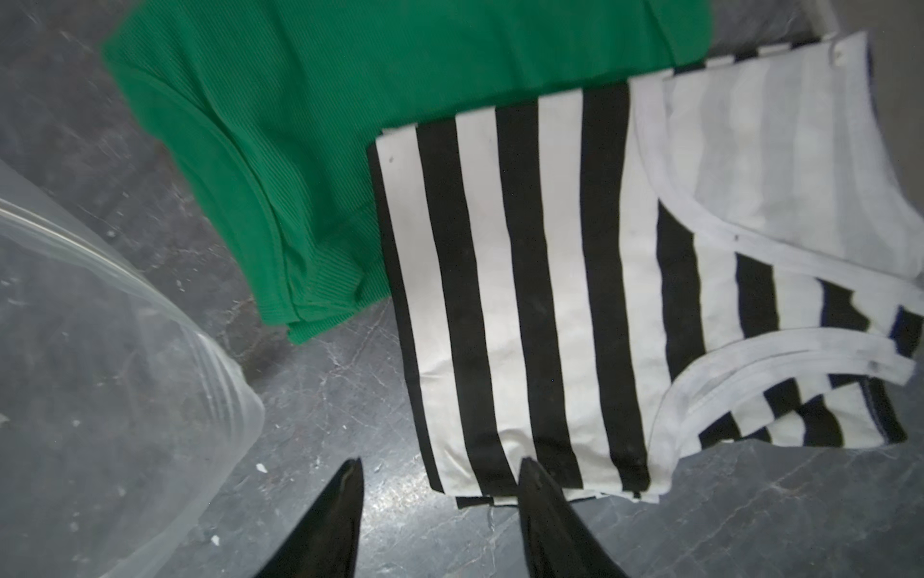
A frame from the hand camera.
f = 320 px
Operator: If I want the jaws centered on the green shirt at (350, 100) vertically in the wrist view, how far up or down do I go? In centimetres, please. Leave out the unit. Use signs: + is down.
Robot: -9.5
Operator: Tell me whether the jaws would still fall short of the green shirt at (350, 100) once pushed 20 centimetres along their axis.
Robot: Nope
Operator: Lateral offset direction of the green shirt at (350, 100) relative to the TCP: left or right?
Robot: left
